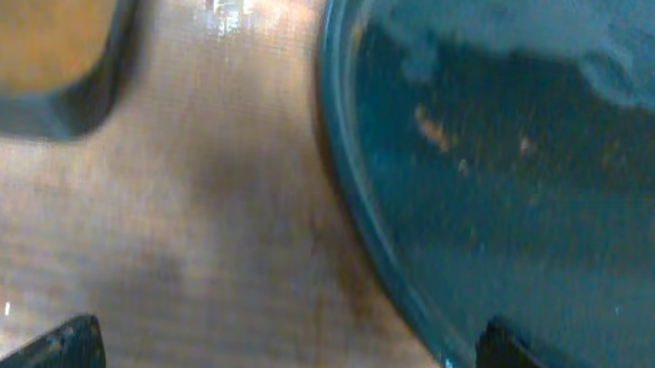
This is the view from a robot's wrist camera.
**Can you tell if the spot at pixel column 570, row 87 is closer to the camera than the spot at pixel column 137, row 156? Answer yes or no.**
no

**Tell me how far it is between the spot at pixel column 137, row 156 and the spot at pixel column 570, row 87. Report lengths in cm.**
approximately 21.2 cm

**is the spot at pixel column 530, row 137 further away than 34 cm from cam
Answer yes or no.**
no

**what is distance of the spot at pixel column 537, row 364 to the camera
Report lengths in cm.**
approximately 7.8 cm

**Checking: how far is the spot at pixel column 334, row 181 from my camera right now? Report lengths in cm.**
approximately 19.3 cm

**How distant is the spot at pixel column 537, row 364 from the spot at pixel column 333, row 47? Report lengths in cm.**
approximately 15.9 cm

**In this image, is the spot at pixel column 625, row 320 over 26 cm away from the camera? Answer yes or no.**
no

